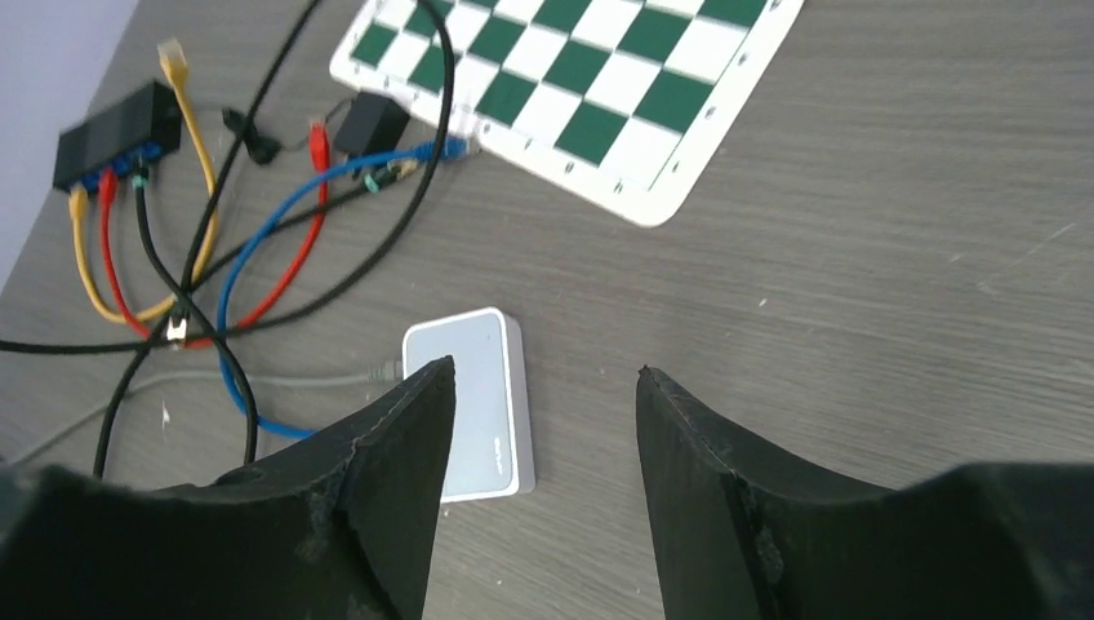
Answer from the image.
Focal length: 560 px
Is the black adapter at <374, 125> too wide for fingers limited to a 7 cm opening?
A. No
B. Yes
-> A
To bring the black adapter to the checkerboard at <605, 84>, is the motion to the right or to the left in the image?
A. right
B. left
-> A
